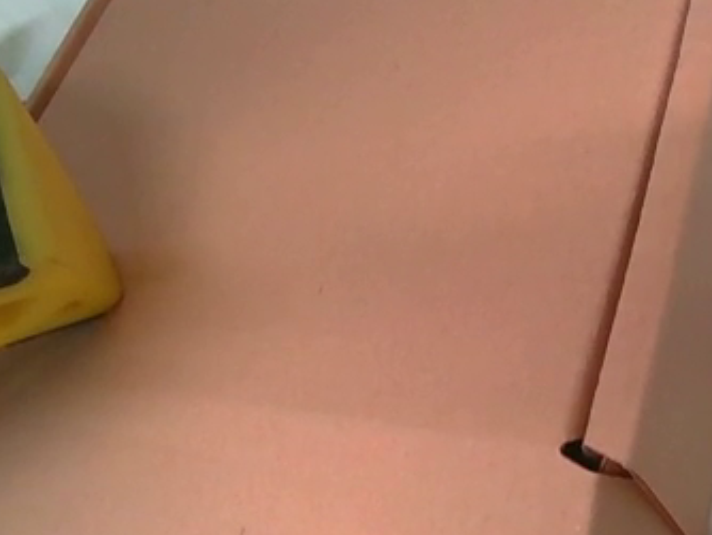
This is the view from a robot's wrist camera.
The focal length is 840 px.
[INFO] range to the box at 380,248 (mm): 120
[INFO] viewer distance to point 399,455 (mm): 100
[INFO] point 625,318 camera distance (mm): 95
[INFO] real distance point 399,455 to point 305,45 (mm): 84
